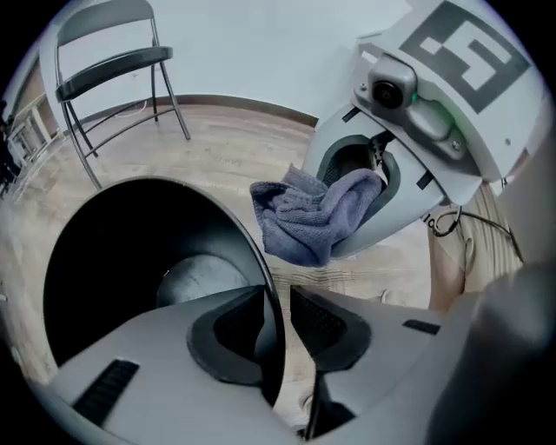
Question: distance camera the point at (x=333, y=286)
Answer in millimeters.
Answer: It's roughly 338 mm from the lens.

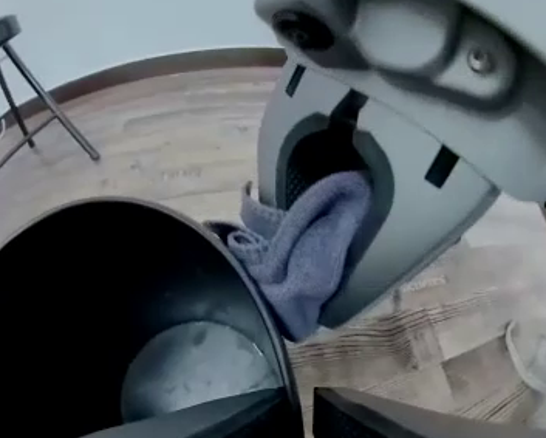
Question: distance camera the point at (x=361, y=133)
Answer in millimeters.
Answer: It's roughly 99 mm from the lens.

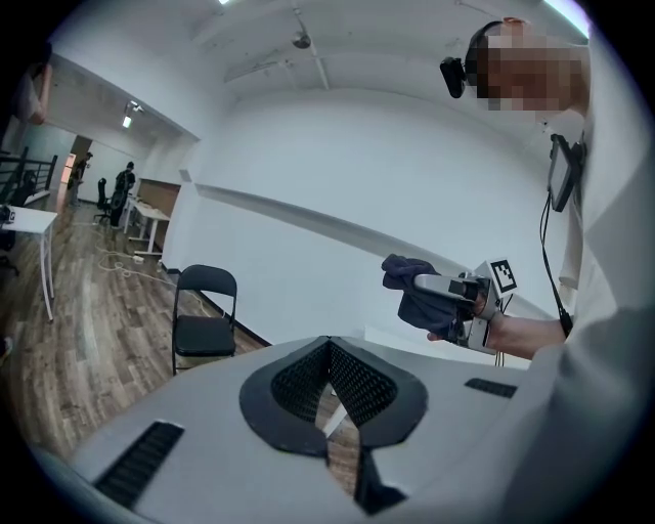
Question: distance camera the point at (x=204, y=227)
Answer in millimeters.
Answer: It's roughly 1880 mm from the lens.

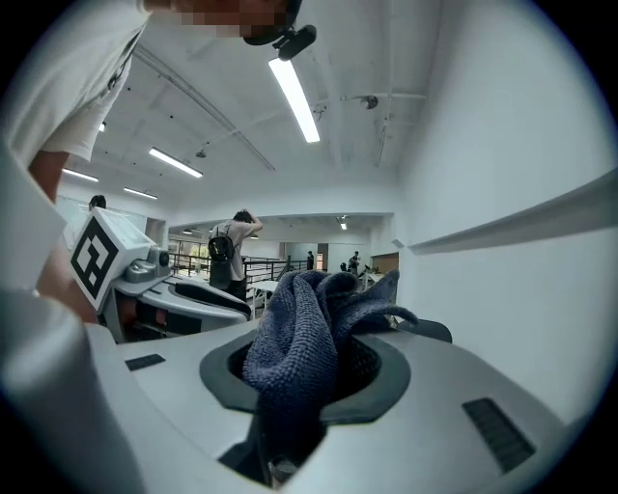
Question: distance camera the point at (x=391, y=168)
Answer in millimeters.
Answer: It's roughly 2747 mm from the lens.

